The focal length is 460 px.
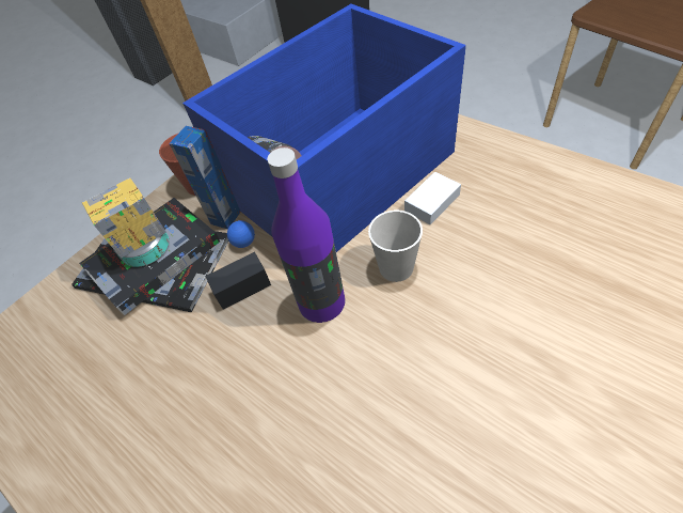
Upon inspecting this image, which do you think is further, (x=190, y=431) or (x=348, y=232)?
(x=348, y=232)

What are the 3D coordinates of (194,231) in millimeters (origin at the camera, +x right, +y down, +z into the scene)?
(-258, -44, 802)

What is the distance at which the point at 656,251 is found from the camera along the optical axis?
0.72 m

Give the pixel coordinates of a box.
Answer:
[238, 280]

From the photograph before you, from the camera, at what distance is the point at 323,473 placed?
1.899 ft

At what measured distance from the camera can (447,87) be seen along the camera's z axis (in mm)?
759

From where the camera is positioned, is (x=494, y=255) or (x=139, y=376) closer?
(x=139, y=376)

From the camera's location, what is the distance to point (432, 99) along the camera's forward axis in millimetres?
747

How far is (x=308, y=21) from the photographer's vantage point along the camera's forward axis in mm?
2249

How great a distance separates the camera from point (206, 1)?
2512 millimetres

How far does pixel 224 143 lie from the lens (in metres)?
0.70

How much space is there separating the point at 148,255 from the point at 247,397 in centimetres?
28.9

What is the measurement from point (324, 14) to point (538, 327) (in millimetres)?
1975

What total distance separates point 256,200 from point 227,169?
73 mm

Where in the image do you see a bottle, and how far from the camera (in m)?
(305, 243), 0.558 m

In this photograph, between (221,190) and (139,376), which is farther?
(221,190)

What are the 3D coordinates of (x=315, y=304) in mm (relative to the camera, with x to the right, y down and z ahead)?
(-38, 69, 665)

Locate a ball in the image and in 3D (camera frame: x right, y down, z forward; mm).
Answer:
[240, 234], at (-173, -37, 782)

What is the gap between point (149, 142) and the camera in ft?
7.16

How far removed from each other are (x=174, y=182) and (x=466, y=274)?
61.4cm
